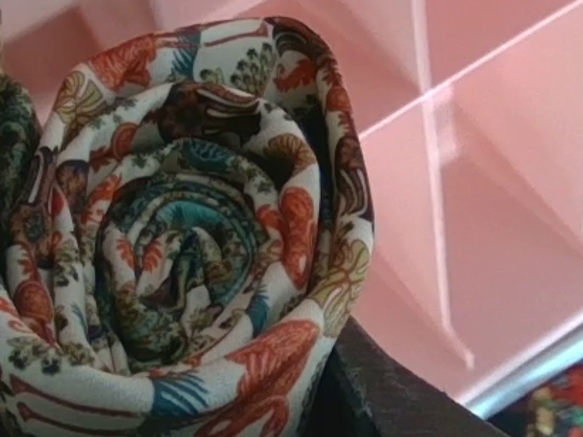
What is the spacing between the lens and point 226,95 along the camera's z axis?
0.361ft

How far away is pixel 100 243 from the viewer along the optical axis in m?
0.11

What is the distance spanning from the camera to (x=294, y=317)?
9.6 cm

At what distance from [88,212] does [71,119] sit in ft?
0.04

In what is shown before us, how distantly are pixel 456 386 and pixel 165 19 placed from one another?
14.9 cm

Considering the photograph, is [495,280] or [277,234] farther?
[495,280]

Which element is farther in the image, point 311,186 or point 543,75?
point 543,75

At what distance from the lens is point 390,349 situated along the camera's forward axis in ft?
1.04

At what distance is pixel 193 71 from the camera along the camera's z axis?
0.11m

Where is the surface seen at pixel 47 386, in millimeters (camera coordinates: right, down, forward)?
(-23, 16, 85)

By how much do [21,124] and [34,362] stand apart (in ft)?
0.12

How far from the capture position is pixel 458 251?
33.9 cm

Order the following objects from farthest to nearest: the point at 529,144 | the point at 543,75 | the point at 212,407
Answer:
the point at 529,144, the point at 543,75, the point at 212,407

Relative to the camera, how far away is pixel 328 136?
11.1cm

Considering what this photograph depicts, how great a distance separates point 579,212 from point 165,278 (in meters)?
0.24

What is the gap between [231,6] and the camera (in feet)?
0.88

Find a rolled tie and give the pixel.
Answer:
(163,292)

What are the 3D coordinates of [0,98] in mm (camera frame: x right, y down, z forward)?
(-36, -15, 109)
